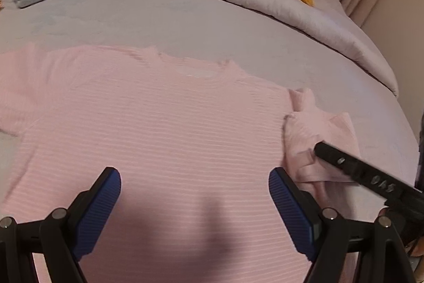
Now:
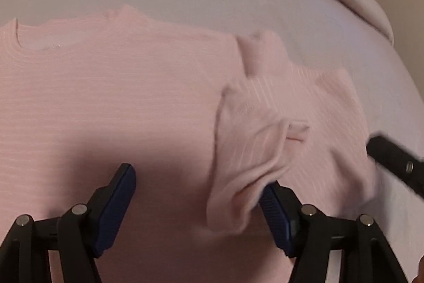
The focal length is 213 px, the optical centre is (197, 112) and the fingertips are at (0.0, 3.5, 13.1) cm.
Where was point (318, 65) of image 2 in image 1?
[333, 110]
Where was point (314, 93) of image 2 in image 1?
[328, 125]
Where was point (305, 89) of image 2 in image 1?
[323, 123]
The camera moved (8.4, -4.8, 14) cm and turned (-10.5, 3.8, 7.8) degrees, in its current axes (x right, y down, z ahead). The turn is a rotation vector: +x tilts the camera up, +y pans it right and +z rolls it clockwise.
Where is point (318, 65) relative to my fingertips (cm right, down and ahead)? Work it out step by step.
In image 1: (333, 110)
Lens distortion: too large to triangulate
Estimated depth ≈ 22.9 cm
Right of the camera ≈ 15.0 cm
Down from the camera ≈ -5.9 cm
Offset = (right, down, depth) - fingertips = (15.0, -5.9, 22.9) - (0.0, 3.5, 13.1) = (15.0, -9.4, 9.8) cm
Between the fingers? no
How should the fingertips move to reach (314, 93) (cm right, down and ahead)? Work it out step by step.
In image 1: (328, 125)
Lens distortion: significant, but it mostly cancels in the depth
Corrected for the turn = (328, 125) rotated by (10.5, -3.8, -7.8) degrees = (309, 70)
Shift in y = 70 - 93 = -23 px
Pixels from centre = 70 - 112 = -42 px
Depth = (focal length × move down - pixels from centre × move ahead) / shift = (213 × (-4.8) - (-42) × 14) / (-23) = (-1022.4 - (-588)) / (-23) = -434.4 / (-23) = 18.9 cm
Right of the camera ≈ 11.7 cm
Down from the camera ≈ -1.9 cm
Offset = (right, down, depth) - fingertips = (11.7, -1.9, 18.9) - (0.0, 3.5, 13.1) = (11.7, -5.4, 5.8) cm
Between the fingers? no
